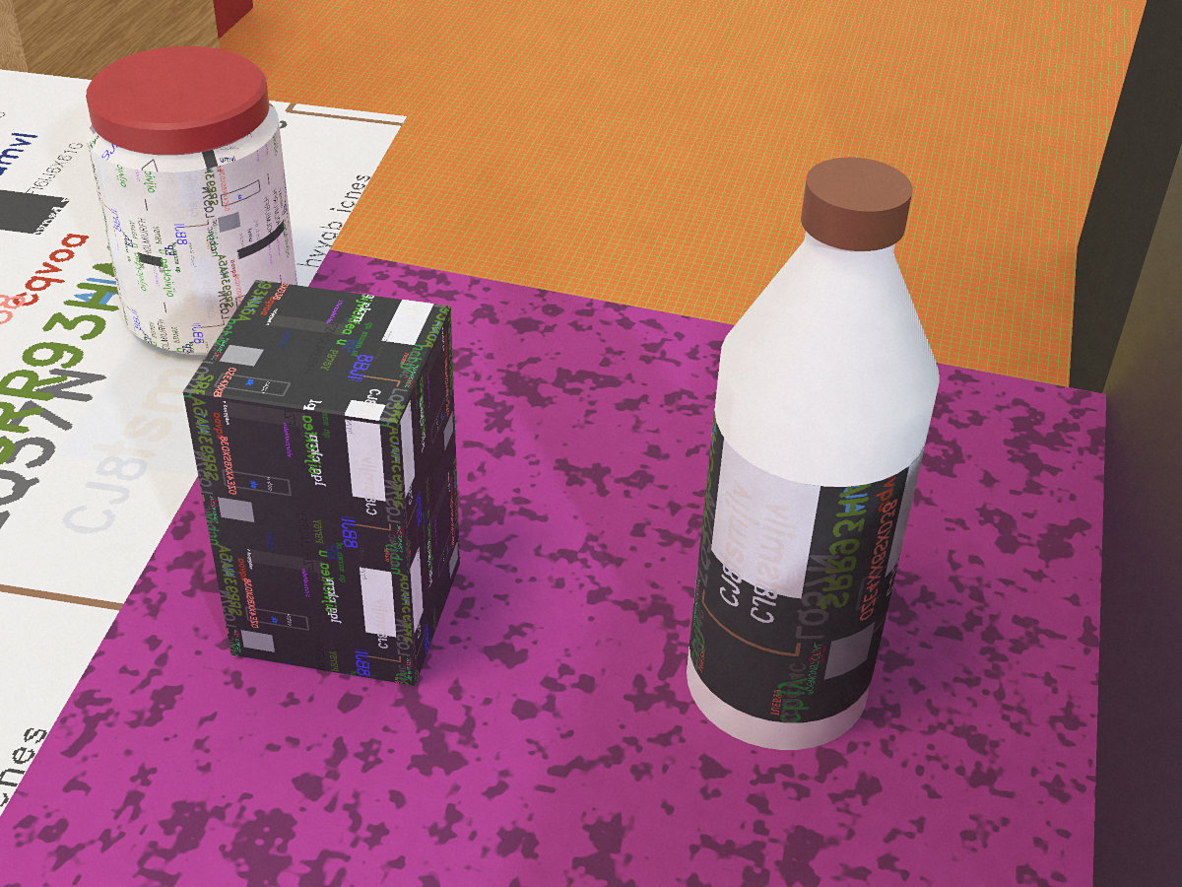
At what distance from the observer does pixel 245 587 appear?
1.749 feet

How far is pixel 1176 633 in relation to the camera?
0.447 m

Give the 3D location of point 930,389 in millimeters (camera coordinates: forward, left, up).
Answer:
(452, -102, 16)

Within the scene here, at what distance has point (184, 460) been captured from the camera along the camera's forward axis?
0.643 metres

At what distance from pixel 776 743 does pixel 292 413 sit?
20.6 cm

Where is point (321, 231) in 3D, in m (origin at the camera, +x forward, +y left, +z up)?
(0.785, 0.141, 0.111)

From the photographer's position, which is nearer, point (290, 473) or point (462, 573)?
point (290, 473)

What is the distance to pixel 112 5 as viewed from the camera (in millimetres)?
1881

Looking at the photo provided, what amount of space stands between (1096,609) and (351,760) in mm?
295

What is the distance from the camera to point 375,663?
0.546 m

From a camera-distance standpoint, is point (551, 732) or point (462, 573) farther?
point (462, 573)

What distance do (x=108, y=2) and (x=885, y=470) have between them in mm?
1673

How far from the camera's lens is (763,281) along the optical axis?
6.641ft

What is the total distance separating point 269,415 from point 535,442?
7.80 inches

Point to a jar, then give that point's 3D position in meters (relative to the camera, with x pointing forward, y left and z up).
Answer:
(188, 189), at (0.637, 0.171, 0.108)

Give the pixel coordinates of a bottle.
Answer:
(812, 471)

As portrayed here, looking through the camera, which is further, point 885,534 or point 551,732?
point 551,732

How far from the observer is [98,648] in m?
0.561

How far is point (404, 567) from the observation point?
511 mm
